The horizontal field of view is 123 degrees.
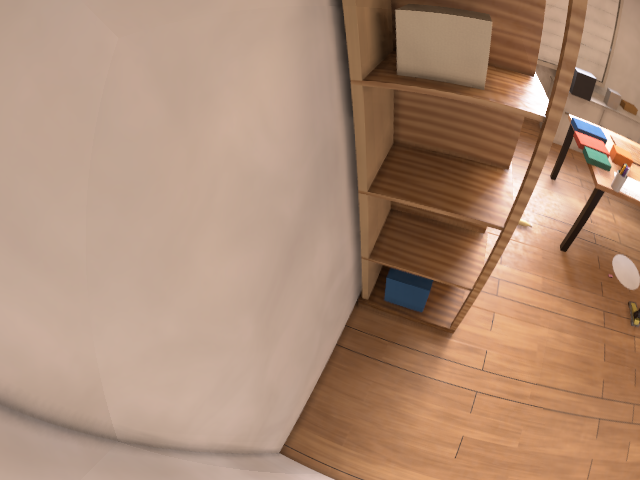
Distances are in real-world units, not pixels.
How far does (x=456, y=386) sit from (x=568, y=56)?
5.526 feet

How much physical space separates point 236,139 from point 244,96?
0.287 feet

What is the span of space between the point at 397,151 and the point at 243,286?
38.99 inches

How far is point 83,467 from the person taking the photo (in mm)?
235

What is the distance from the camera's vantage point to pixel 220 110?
0.480 meters

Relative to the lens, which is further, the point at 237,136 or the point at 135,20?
the point at 237,136

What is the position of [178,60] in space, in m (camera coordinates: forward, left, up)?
(0.361, 0.215, 0.273)

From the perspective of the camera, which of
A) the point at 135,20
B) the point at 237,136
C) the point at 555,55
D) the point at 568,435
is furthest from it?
the point at 555,55

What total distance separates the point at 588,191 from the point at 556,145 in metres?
0.861

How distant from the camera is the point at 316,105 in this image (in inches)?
30.76

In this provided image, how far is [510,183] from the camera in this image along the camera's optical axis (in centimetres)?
111.6

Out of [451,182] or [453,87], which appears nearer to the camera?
[453,87]

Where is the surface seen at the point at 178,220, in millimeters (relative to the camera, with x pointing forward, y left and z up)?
(470, 241, 33)

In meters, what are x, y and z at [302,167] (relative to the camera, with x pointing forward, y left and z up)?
(0.814, 0.049, 0.202)

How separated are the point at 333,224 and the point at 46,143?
100.2 cm

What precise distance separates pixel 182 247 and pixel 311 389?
1393 millimetres

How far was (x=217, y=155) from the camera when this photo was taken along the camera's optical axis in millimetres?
511

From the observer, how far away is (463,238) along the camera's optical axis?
1.526m

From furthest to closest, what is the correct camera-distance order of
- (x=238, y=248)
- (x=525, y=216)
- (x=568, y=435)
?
(x=525, y=216) → (x=568, y=435) → (x=238, y=248)

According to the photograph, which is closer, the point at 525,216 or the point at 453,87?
the point at 453,87

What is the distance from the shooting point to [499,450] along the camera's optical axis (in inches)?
46.40

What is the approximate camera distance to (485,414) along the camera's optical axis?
133.9 centimetres

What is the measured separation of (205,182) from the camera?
1.654 feet
